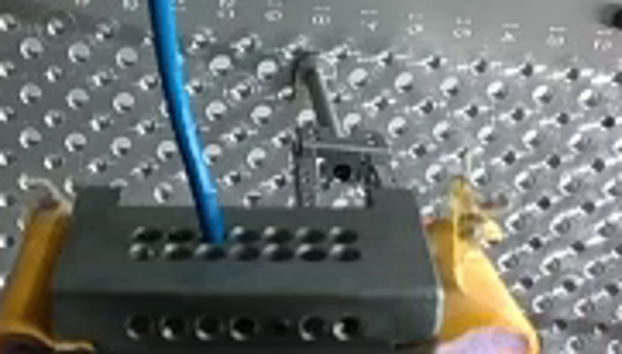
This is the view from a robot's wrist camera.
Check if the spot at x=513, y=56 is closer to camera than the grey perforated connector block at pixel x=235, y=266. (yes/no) No.
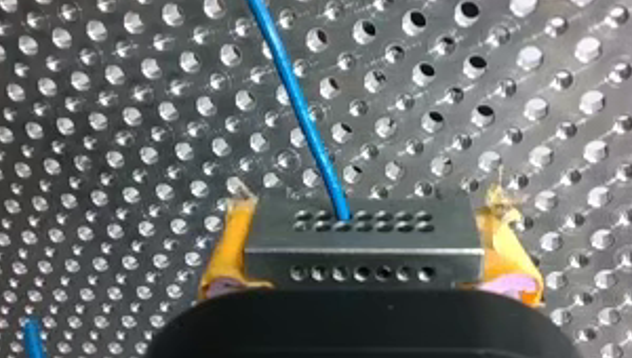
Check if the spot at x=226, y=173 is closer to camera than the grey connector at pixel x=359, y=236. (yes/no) No.
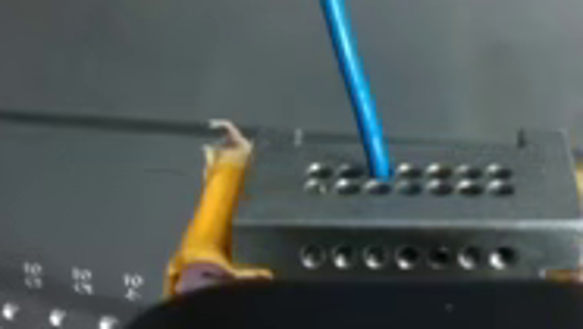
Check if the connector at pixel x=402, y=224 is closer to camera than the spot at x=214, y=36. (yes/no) Yes.
